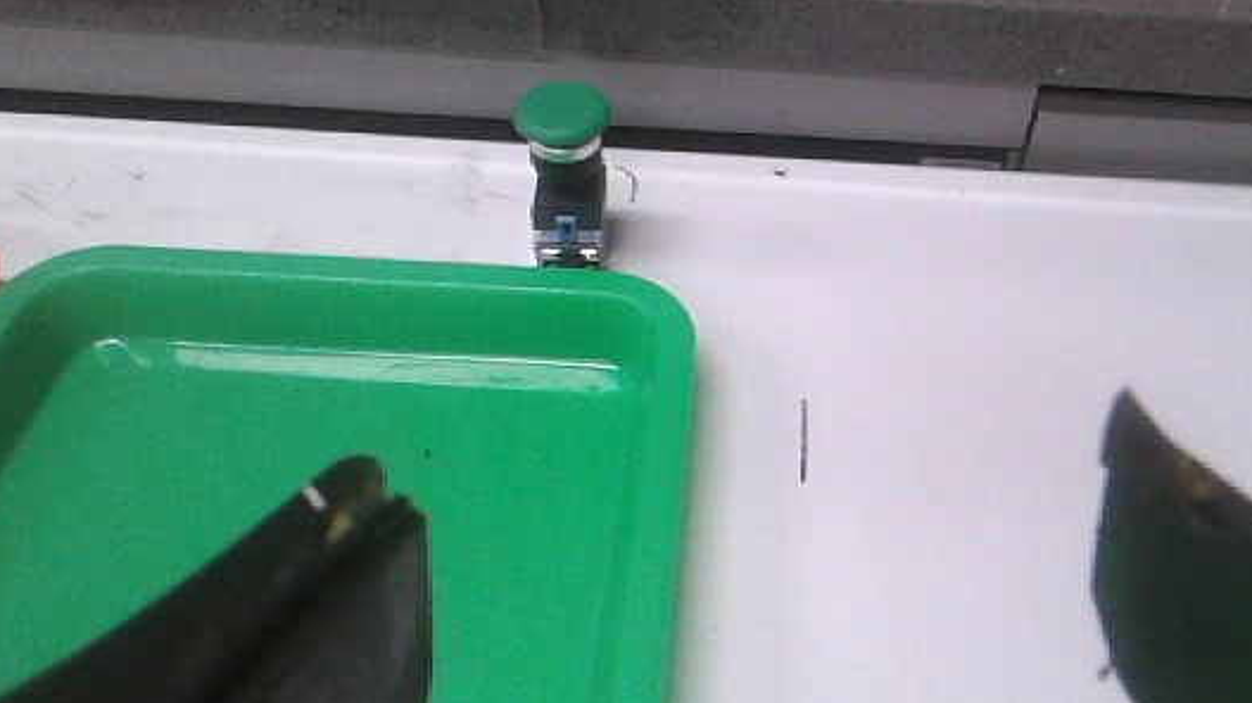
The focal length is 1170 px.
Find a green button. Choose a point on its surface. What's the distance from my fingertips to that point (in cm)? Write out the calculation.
Where the fingertips would meet: pixel (759, 533), depth ≈ 11.7 cm
Green button: pixel (559, 115), depth ≈ 45.5 cm
Forward = object depth - fingertip depth = 45.5 - 11.7 = 33.8 cm
Right of the fingertips ≈ -6.9 cm
Down from the fingertips ≈ -7.0 cm
Straight-line distance = √(forward² + right² + down²) = √(33.8² + (-6.9)² + (-7.0)²) = 35.2 cm
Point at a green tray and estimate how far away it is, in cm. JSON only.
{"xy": [162, 393], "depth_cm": 43.9}
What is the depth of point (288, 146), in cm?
55.6
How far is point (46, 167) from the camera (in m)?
0.539
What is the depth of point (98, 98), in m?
0.586
